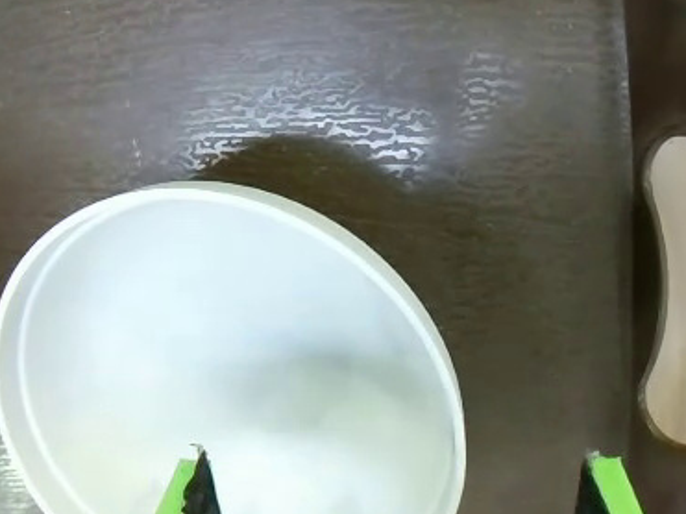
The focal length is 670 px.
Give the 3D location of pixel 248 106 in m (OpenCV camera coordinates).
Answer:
(-0.024, -0.039, 0.171)

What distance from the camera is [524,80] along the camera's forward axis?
15.1 centimetres

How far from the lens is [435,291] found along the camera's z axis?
0.17 m

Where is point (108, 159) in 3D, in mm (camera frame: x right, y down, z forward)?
(-68, -29, 187)

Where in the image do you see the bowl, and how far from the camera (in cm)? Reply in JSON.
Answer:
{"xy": [224, 363], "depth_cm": 17.7}

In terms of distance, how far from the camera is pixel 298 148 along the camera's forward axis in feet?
0.56

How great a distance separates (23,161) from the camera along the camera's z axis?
0.640 ft

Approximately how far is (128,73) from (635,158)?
0.14 meters

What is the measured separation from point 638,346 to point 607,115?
0.203 feet

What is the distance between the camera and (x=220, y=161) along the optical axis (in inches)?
6.95

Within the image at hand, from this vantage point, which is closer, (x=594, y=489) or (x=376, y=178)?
(x=594, y=489)

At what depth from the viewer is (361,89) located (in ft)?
0.53

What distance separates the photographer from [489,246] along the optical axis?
168mm

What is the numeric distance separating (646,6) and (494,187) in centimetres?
5.8

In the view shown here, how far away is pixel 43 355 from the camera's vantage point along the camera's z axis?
174 mm

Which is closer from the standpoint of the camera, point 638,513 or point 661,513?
point 638,513
